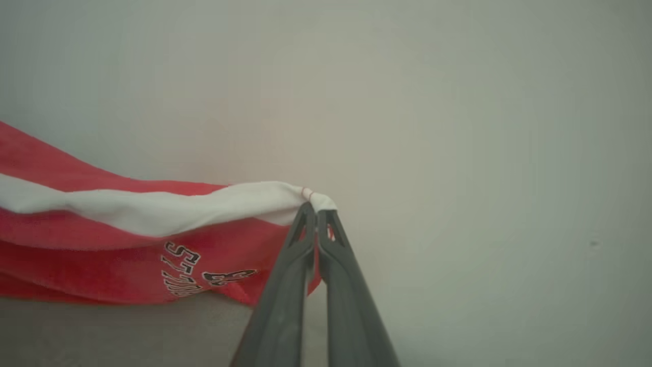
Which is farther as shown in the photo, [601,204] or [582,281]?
[582,281]

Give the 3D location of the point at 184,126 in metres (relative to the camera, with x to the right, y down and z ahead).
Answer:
(-0.205, -0.109, 0.353)

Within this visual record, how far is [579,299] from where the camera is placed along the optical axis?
29.4 centimetres

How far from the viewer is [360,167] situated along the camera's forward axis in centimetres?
30.8

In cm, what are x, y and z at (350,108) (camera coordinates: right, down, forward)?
(2.8, -10.8, 28.7)

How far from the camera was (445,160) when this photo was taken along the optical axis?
28.0 centimetres

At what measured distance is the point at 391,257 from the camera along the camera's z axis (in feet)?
1.11

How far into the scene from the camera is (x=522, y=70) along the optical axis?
23.4 centimetres

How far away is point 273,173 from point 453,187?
229mm

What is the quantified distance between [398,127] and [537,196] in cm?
17.2

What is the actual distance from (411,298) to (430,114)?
0.820 feet

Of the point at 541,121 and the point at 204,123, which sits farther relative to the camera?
the point at 204,123

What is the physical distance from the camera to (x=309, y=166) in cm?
32.4

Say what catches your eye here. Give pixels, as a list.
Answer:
- white waistband (153, 206)
- printed lettering (182, 277)

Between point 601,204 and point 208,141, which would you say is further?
point 208,141

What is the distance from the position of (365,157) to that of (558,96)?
0.649 ft

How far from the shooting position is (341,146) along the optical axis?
11.99 inches

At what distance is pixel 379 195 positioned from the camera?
314 millimetres
